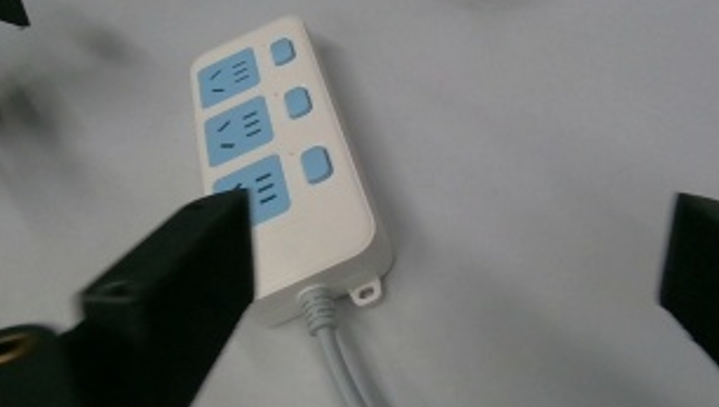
Input: how far between the spot at pixel (597, 375) and the spot at pixel (400, 22)
Measure in mm.
Output: 220
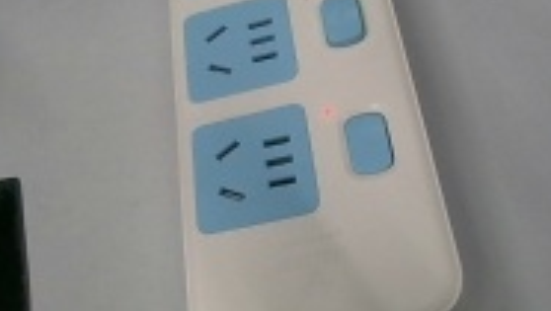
Input: how far between the spot at pixel (300, 122) and the spot at pixel (543, 125)
Measure in mm.
Output: 75
